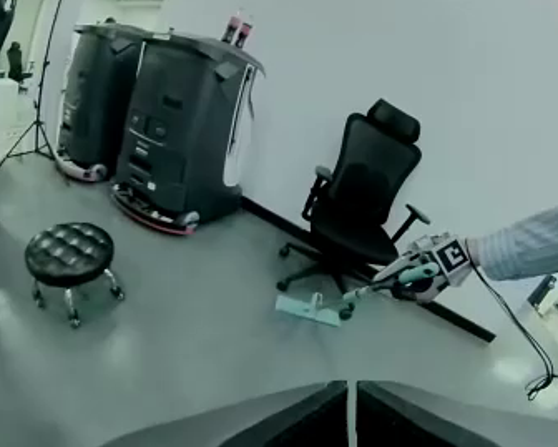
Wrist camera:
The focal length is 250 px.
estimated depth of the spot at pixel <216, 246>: 155 cm
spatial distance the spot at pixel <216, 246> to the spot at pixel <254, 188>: 65 cm
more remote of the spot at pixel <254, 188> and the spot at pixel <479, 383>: The spot at pixel <254, 188>
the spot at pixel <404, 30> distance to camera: 126 cm
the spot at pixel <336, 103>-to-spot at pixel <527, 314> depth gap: 80 cm
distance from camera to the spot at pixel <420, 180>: 147 cm
